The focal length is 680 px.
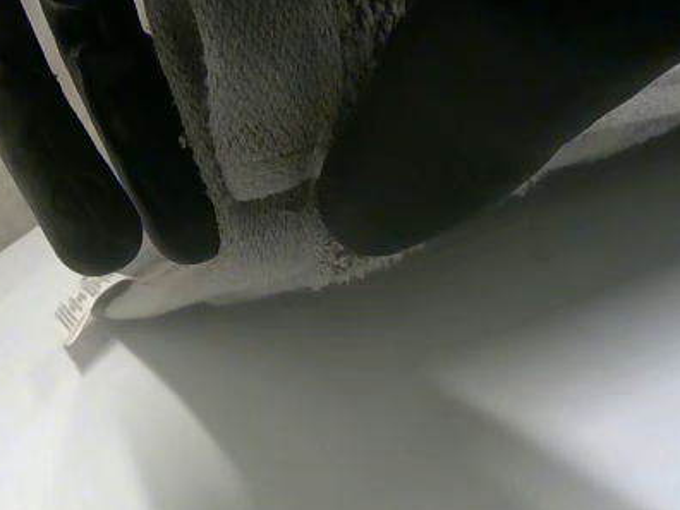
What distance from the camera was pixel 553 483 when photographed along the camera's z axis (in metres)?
0.16

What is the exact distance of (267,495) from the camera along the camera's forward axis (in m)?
0.19

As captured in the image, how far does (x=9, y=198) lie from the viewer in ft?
1.99

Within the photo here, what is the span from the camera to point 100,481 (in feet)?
0.76
